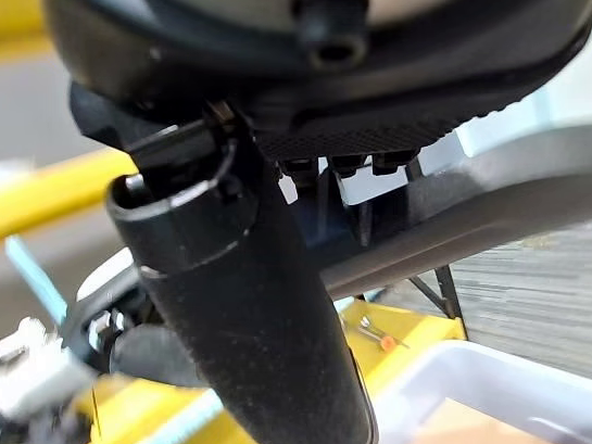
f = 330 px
[request] Looking at this photo, what's the depth of the spot at pixel (343,341)? Reply in plain English.
[reply] Looking through the camera, the spot at pixel (343,341) is about 9.0 cm away.
[request] Distance from camera: which is greater, the spot at pixel (507,202) or the spot at pixel (90,294)? Reply in plain English.
[reply] Depth comparison of the spot at pixel (507,202) and the spot at pixel (90,294): the farther is the spot at pixel (90,294).
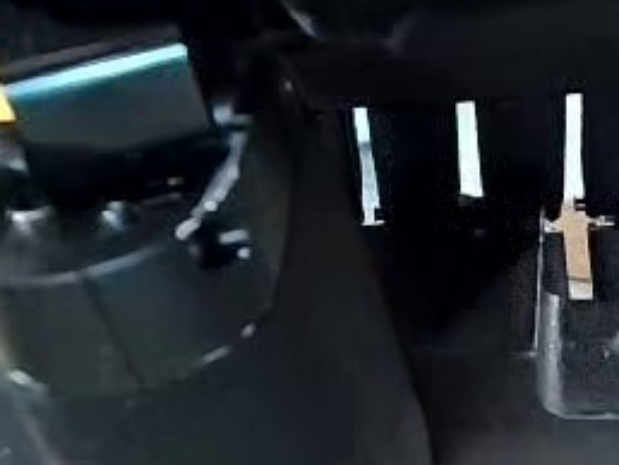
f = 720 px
[request] Looking at this photo, what's the depth of the spot at pixel (224,101)? Reply in plain English.
[reply] Looking through the camera, the spot at pixel (224,101) is about 6.5 cm away.
[request] Distance from camera: which is greater, the spot at pixel (509,245) or the spot at pixel (205,343)? Reply in plain English.
[reply] Depth comparison of the spot at pixel (509,245) and the spot at pixel (205,343): the farther is the spot at pixel (509,245).
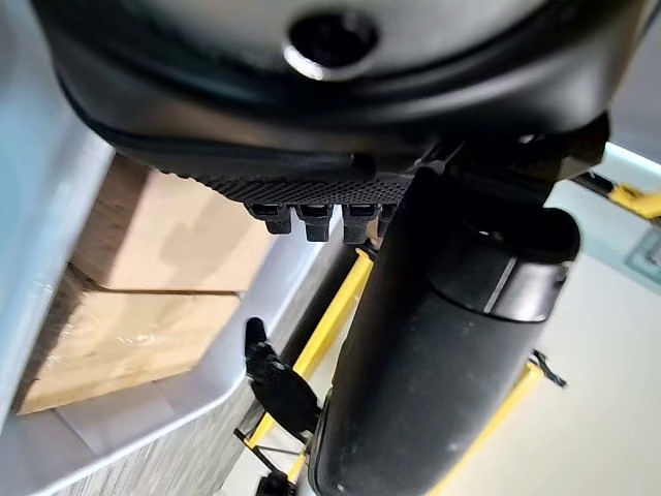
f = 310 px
[request] Looking at this photo, what's the depth of the spot at pixel (188,359)? Reply in plain English.
[reply] Looking through the camera, the spot at pixel (188,359) is about 57.0 cm away.
[request] Distance from camera: which is greater, the spot at pixel (295,198) or the spot at pixel (304,259)? Reply in plain English.
[reply] Depth comparison of the spot at pixel (295,198) and the spot at pixel (304,259): the farther is the spot at pixel (304,259).
